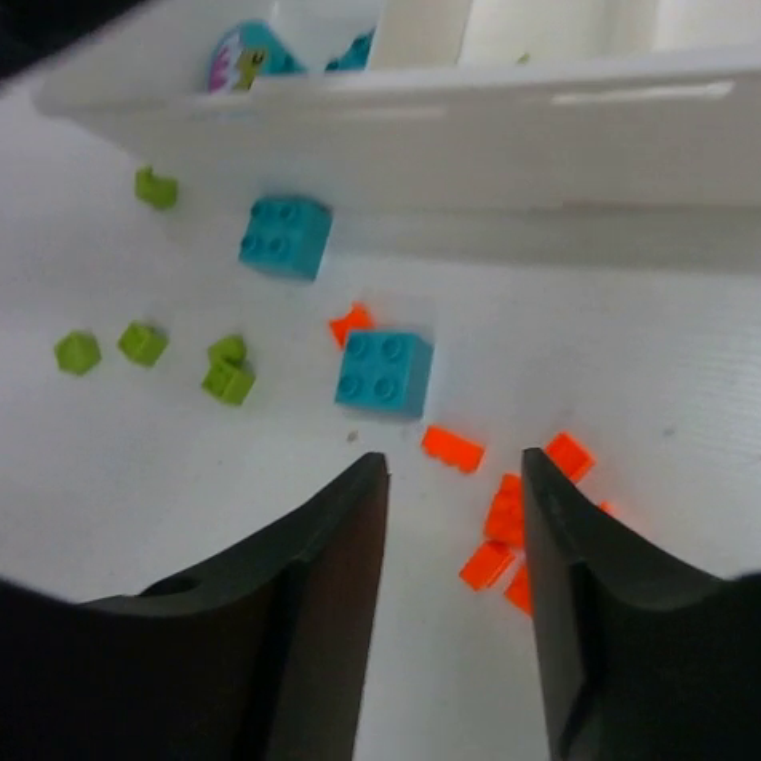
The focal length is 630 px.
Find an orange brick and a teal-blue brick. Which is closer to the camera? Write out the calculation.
Orange brick: at (493, 557), depth ≈ 22.4 cm
Teal-blue brick: at (386, 365), depth ≈ 25.0 cm
Depths: 22.4 < 25.0
Answer: orange brick
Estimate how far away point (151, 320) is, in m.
0.326
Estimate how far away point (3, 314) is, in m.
0.368
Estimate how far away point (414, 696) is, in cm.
23.7
